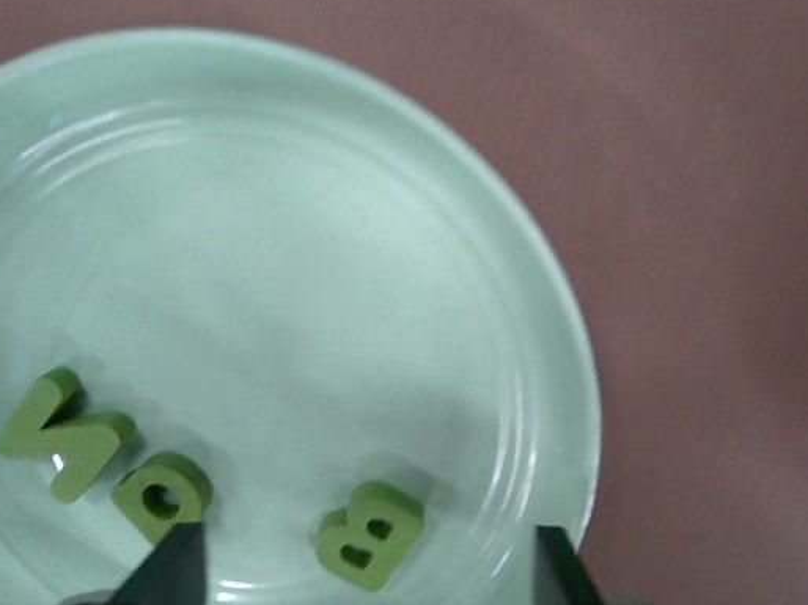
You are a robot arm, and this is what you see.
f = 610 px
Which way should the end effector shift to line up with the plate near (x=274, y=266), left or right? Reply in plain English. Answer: Left, as far as I can tell.
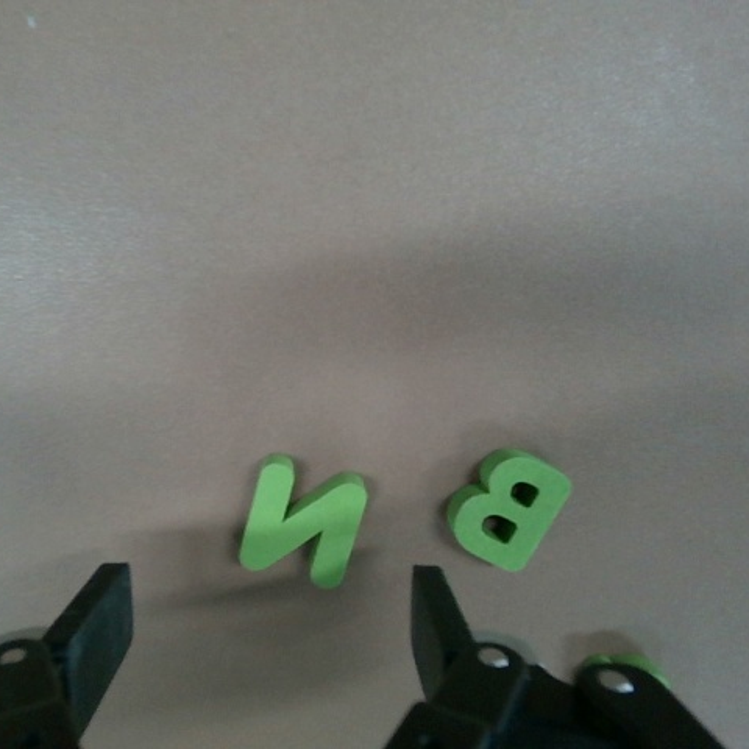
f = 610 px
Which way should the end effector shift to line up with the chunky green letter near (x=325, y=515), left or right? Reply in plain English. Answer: Right, as far as I can tell.
